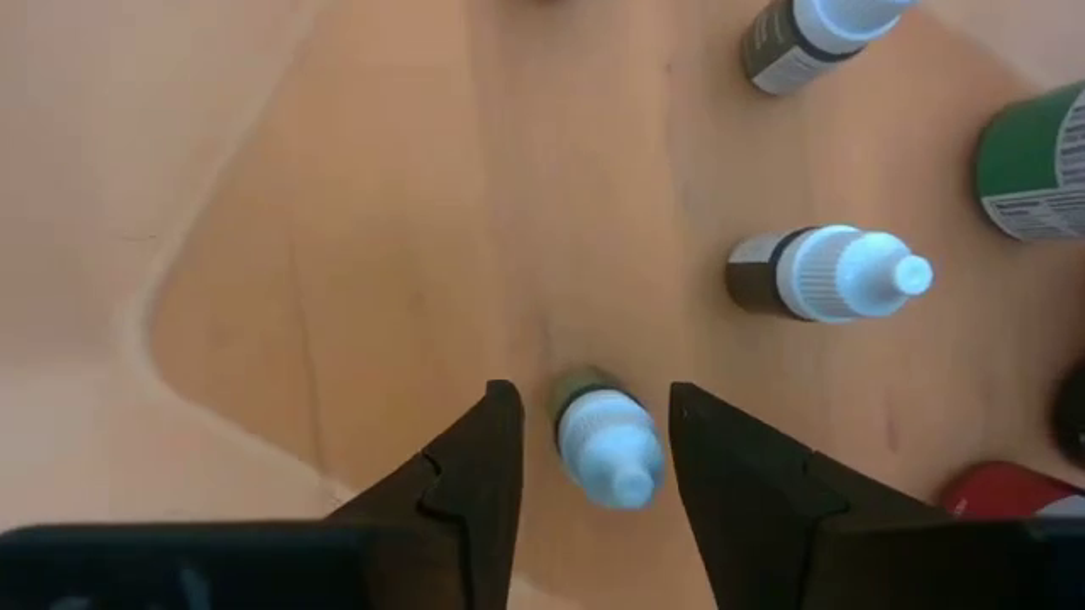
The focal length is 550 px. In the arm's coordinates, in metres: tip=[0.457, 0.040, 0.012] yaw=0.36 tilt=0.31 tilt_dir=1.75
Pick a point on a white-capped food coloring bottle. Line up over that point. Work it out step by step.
White-capped food coloring bottle: pixel (606, 448)
Spot straight below the gripper: (597, 401)
Gap right in the picture ≈ -0.001 m
Gap up in the picture ≈ -0.004 m
Picture right, in the arm's axes = (cos(yaw), sin(yaw)) = (cos(0.36), sin(0.36)) = (0.936, 0.352)
Picture up, in the arm's axes = (-sin(yaw), cos(yaw)) = (-0.352, 0.936)
Move = gap right × picture right + gap up × picture up = -0.001 × (0.936, 0.352) + (-0.004) × (-0.352, 0.936) = (0.000, -0.004) m
New position = tip + move = (0.457, 0.040) + (0.000, -0.004) = (0.457, 0.036) m
Length of the move = √(0.000² + (-0.004)²) = 0.004 m
Already lined up (within 0.02 m)? 0.004 < 0.02, so yes
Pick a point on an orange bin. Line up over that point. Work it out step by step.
Orange bin: pixel (339, 255)
Spot straight below the gripper: (597, 401)
Gap right in the picture ≈ -0.055 m
Gap up in the picture ≈ 0.030 m
Picture right, in the arm's axes = (cos(yaw), sin(yaw)) = (cos(0.36), sin(0.36)) = (0.936, 0.352)
Picture up, in the arm's axes = (-sin(yaw), cos(yaw)) = (-0.352, 0.936)
Move = gap right × picture right + gap up × picture up = -0.055 × (0.936, 0.352) + 0.030 × (-0.352, 0.936) = (-0.062, 0.009) m
New position = tip + move = (0.457, 0.040) + (-0.062, 0.009) = (0.395, 0.049) m
Length of the move = √((-0.062)² + 0.009²) = 0.063 m
Already lined up (within 0.02 m)? 0.063 ≥ 0.02, so no
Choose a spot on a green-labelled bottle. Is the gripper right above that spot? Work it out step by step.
Green-labelled bottle: pixel (1036, 161)
Spot straight below the gripper: (597, 401)
Gap right in the picture ≈ 0.100 m
Gap up in the picture ≈ 0.051 m
Picture right, in the arm's axes = (cos(yaw), sin(yaw)) = (cos(0.36), sin(0.36)) = (0.936, 0.352)
Picture up, in the arm's axes = (-sin(yaw), cos(yaw)) = (-0.352, 0.936)
Move = gap right × picture right + gap up × picture up = 0.100 × (0.936, 0.352) + 0.051 × (-0.352, 0.936) = (0.076, 0.083) m
New position = tip + move = (0.457, 0.040) + (0.076, 0.083) = (0.533, 0.123) m
Length of the move = √(0.076² + 0.083²) = 0.113 m
Lined up (within 0.02 m)? 0.113 ≥ 0.02, so no
